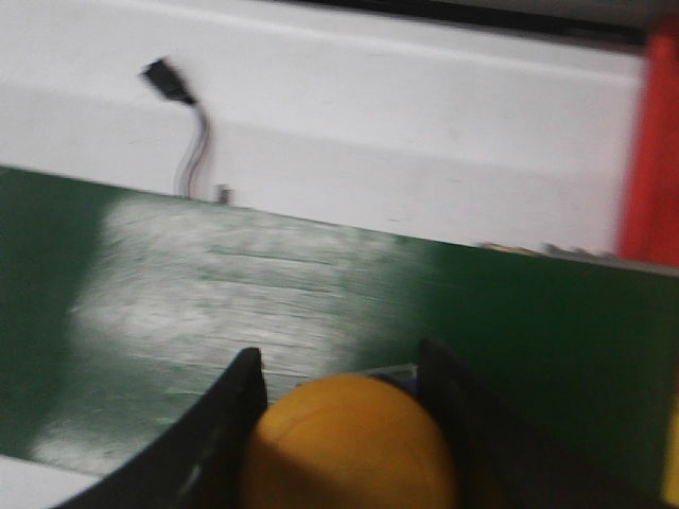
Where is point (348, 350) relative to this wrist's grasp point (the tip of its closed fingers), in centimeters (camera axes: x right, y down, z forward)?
(0.3, 2.3, 14.8)

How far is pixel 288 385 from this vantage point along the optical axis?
264 millimetres

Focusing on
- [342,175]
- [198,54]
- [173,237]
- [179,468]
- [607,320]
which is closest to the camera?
[179,468]

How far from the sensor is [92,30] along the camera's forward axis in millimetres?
398

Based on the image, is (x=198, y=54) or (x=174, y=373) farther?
(x=198, y=54)

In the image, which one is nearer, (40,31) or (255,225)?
(255,225)

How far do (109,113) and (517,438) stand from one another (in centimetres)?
37.9

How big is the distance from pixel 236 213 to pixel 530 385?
0.568 ft

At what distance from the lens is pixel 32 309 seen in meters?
0.28

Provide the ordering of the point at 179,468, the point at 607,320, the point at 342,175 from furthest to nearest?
the point at 342,175
the point at 607,320
the point at 179,468

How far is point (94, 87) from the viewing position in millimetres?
387

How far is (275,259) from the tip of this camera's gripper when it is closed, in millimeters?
165

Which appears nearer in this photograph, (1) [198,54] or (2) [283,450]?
(2) [283,450]

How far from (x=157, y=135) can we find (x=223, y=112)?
0.161 ft

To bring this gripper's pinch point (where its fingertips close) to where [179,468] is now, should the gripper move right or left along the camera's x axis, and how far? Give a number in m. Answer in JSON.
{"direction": "left", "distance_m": 0.024}

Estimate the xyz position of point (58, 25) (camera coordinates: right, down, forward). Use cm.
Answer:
(-21.1, -16.4, 40.1)

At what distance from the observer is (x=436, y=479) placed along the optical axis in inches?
3.33

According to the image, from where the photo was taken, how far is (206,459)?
0.241 ft

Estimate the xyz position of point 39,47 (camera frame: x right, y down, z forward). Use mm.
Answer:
(-224, -147, 398)

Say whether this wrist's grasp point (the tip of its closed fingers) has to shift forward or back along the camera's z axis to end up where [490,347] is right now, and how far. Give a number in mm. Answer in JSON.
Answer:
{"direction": "forward", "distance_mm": 143}

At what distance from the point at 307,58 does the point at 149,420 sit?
26.0 cm

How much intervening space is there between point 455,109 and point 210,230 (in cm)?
19.0

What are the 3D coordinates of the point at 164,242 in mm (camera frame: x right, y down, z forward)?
(-92, 0, 282)

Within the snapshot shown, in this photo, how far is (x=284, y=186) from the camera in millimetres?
359

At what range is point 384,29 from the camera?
378 millimetres

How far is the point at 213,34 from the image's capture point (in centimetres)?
38.9

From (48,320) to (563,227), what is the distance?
0.31 metres
